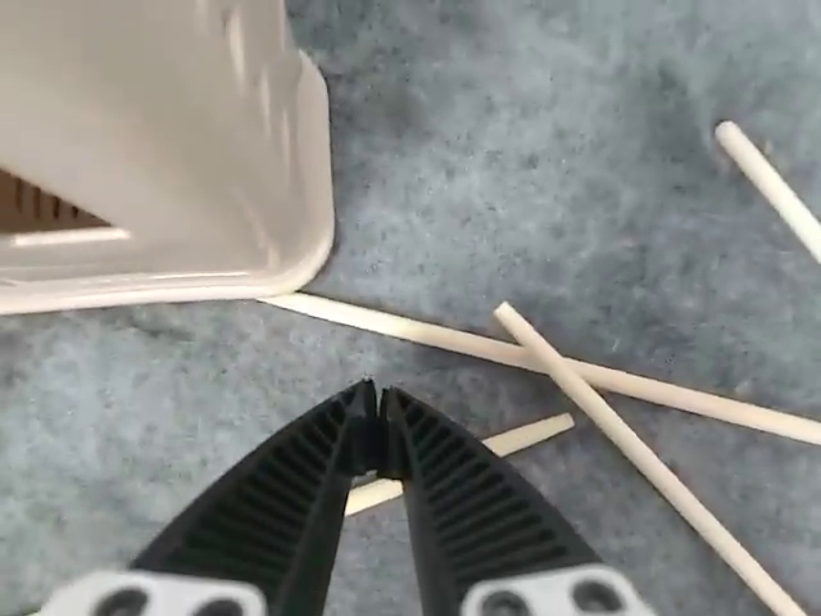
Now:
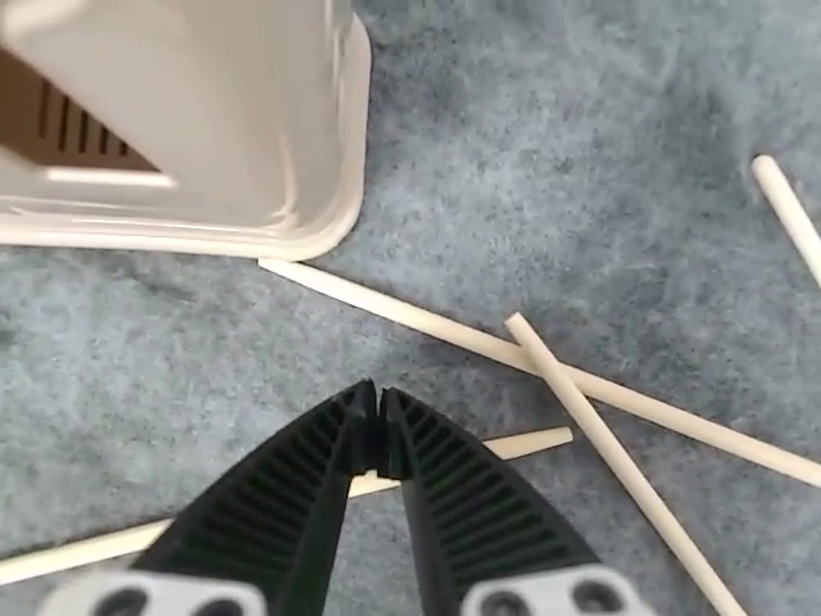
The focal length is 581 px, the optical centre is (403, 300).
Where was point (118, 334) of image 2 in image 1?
[126, 381]
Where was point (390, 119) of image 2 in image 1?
[356, 143]
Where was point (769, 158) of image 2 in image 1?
[732, 123]
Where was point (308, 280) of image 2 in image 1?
[299, 306]
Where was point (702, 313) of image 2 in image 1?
[688, 284]
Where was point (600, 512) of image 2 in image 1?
[615, 495]
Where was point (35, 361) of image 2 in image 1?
[52, 417]
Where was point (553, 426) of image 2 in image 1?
[553, 414]
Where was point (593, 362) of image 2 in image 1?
[586, 348]
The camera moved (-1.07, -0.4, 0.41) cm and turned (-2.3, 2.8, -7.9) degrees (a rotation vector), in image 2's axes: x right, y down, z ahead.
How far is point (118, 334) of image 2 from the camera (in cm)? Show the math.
Same point in image 1: (126, 381)
Lens distortion: small
Without the rotation = (126, 381) rotated by (2.3, -2.8, 7.9) degrees = (84, 318)
Parallax in x = 84 − 118 = -34 px
Pixels from centre = 84 − 403 = -319 px
Depth = (focal length × move right − pixels from centre × move ahead) ÷ parallax = (581 × (-1.07) − (-319) × 0.41) ÷ (-34) = (-621.67 − (-130.79)) ÷ (-34) = -490.88 ÷ (-34) = 14.4 cm
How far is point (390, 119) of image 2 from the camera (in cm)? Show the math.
Same point in image 1: (356, 143)
Lens distortion: small
Without the rotation = (356, 143) rotated by (2.3, -2.8, 7.9) degrees = (351, 110)
Parallax in x = 351 − 390 = -39 px
Pixels from centre = 351 − 403 = -52 px
Depth = (focal length × move right − pixels from centre × move ahead) ÷ parallax = (581 × (-1.07) − (-52) × 0.41) ÷ (-39) = (-621.67 − (-21.32)) ÷ (-39) = -600.35 ÷ (-39) = 15.4 cm
